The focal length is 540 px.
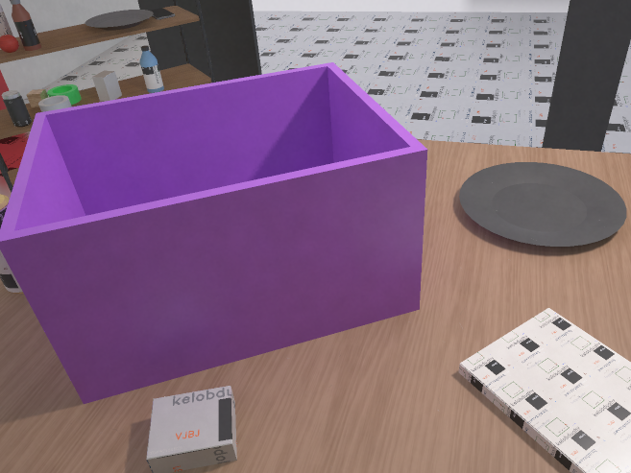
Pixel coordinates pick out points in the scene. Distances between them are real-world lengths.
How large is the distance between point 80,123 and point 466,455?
0.606 meters

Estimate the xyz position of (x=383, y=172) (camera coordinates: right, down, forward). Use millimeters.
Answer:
(68, -64, 537)

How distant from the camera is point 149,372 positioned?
0.591 m

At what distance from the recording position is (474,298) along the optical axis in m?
0.673

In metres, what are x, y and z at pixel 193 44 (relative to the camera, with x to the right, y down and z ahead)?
(-0.615, -0.970, 2.751)

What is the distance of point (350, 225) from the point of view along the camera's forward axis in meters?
0.561

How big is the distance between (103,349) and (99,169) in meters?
0.294

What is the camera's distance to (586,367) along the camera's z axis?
55.5 cm

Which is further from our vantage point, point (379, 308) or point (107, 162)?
point (107, 162)

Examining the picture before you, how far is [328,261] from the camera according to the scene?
57.9 centimetres

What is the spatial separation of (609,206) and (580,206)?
0.127 ft

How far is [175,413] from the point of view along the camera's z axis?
0.534 m

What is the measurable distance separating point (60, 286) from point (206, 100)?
13.49 inches

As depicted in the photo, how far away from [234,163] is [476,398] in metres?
0.470

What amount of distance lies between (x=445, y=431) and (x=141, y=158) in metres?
0.530

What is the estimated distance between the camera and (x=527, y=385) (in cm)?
54.3

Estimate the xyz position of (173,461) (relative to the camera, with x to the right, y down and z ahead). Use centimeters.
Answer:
(-13.3, 21.2, 50.4)

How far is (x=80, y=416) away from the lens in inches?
22.65

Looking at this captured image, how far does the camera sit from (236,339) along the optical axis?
602mm
